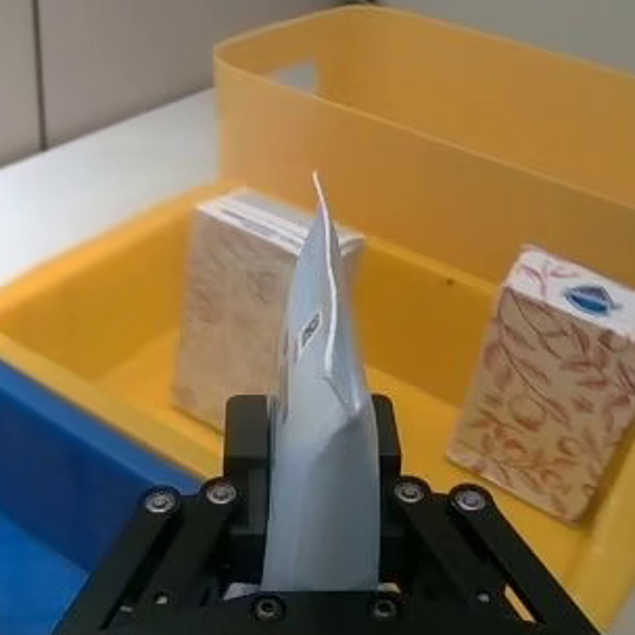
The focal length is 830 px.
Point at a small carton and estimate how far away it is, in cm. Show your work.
Pixel: (579, 345)
Opposite edges: (482, 345), (632, 419)
Size in pixels = sqrt((632 - 482)^2 + (419 - 345)^2) = 167 px
Real size ≈ 6.2 cm
Distance from the camera = focal length * real size / size in pixels = 830 * 6.2 / 167 = 30.8 cm
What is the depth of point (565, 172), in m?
0.54
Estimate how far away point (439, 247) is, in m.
0.40
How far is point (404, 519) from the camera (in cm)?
15.1
